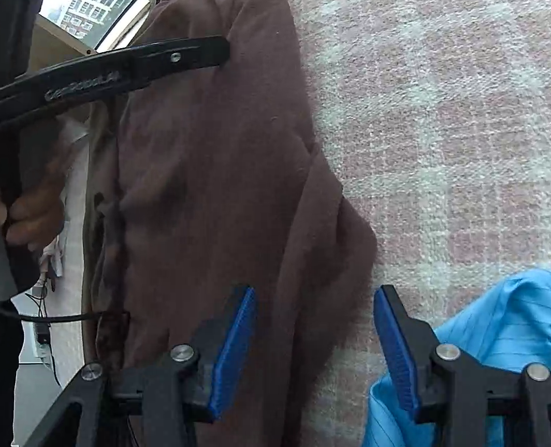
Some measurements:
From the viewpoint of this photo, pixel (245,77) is 8 in away.
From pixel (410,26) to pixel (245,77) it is 4 in.
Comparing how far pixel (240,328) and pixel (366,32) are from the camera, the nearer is pixel (240,328).
